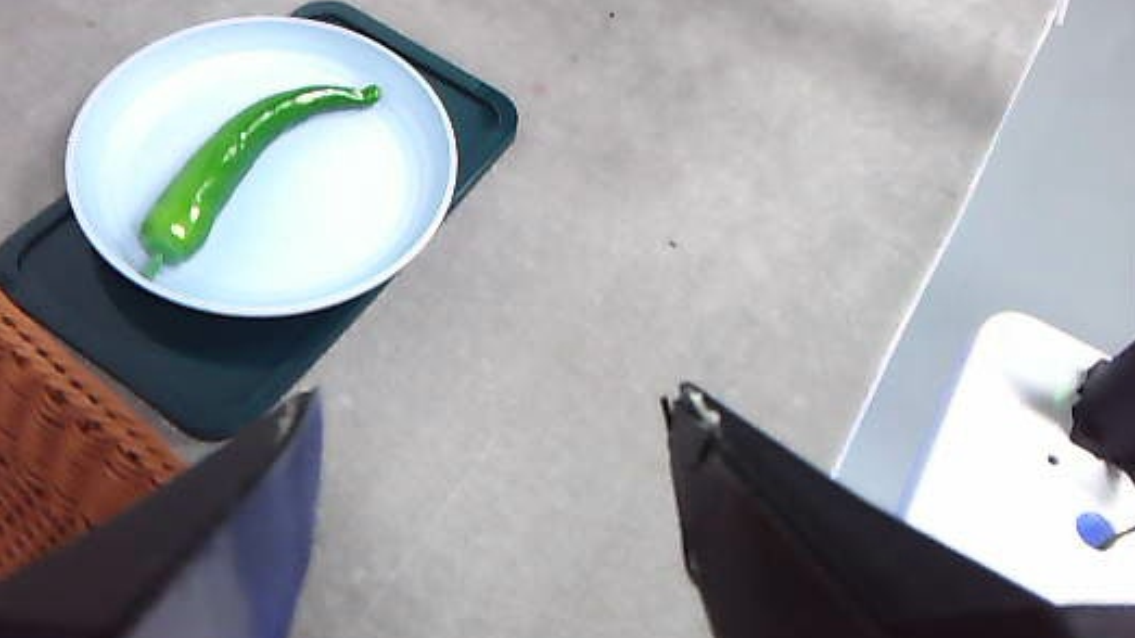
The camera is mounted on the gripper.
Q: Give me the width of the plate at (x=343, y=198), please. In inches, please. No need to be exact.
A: Probably around 8in.
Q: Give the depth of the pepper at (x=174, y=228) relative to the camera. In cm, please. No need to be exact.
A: I'd say 49cm.
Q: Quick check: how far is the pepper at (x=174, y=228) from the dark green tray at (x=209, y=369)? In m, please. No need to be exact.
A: Just about 0.07m.
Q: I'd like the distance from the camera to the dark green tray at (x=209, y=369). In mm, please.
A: It's roughly 471mm from the lens.
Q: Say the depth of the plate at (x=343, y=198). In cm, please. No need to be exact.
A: Maybe 54cm.
